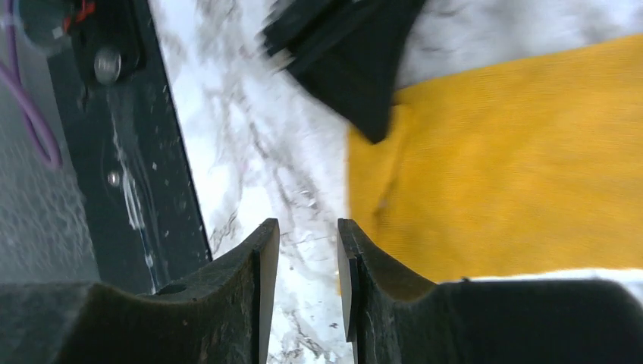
Of the surface at <490, 255> and the surface at <214, 129>, is the latter farther from the camera? yes
Of the surface at <20, 211> and the surface at <239, 142>, is the latter farther from the camera? no
Of the surface at <284, 196> and the surface at <202, 273>, is the latter farther from the camera? no
Say the depth of the surface at <145, 128>. [millimeters] Leave out the unit. 289
what is distance between the surface at <20, 211> and the surface at <284, 196>
[millimeters] Leave out the unit. 302
